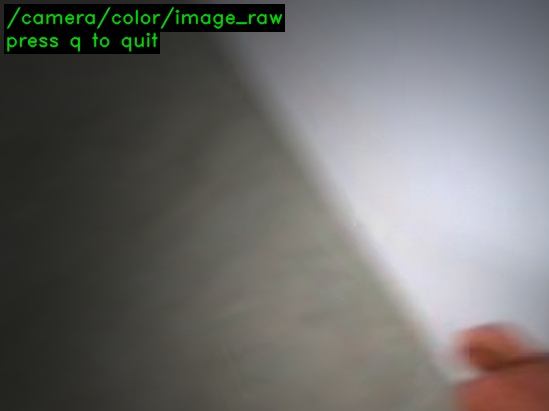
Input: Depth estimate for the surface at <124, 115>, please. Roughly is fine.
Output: 65 centimetres.
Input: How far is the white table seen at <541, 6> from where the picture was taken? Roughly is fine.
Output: 39 centimetres.
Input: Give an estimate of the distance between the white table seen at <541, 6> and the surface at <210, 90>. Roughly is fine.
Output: 36 centimetres.
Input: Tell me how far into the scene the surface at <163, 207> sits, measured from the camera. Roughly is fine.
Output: 68 centimetres.
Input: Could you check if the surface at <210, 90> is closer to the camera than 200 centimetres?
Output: Yes.
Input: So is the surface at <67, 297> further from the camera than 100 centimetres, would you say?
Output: No.
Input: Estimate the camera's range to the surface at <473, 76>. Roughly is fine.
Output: 47 centimetres.
